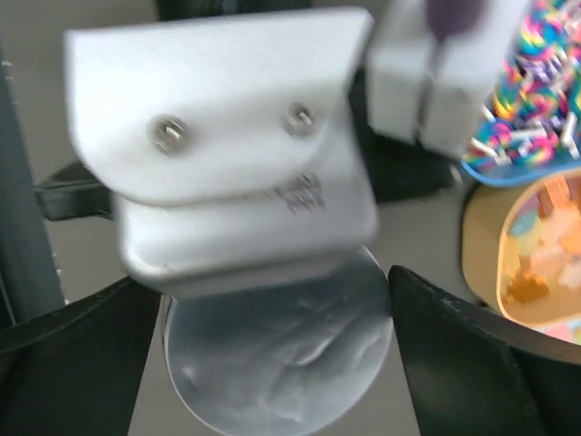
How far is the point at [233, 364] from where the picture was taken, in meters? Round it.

About 0.13 meters.

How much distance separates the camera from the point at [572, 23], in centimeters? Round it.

Approximately 20 centimeters.

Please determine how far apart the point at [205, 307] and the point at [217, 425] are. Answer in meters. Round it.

Close to 0.04 meters.

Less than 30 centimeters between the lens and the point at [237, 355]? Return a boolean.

true

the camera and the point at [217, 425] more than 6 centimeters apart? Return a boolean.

true

